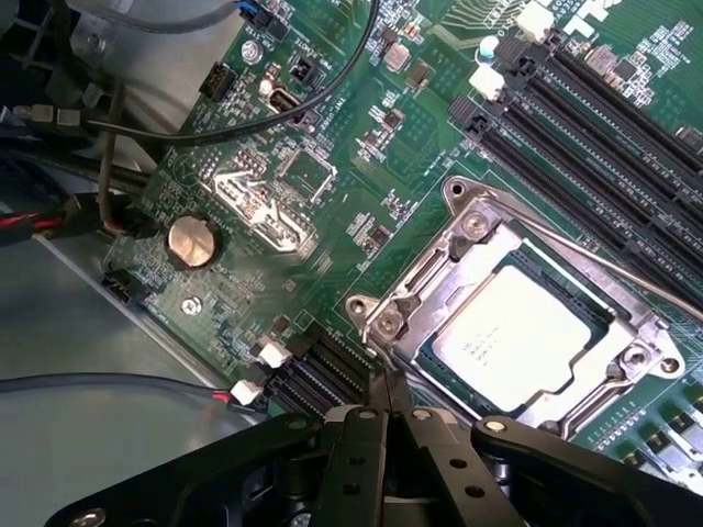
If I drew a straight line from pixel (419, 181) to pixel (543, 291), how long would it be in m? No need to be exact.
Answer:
Somewhere around 0.06 m.
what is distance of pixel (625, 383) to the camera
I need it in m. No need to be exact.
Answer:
That's 0.15 m.
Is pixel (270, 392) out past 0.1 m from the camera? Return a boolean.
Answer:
True
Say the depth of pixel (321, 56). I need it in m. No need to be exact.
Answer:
About 0.15 m.
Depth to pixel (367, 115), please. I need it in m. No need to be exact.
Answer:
The depth is 0.15 m.
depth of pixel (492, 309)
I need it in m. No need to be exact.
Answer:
It's 0.15 m away.
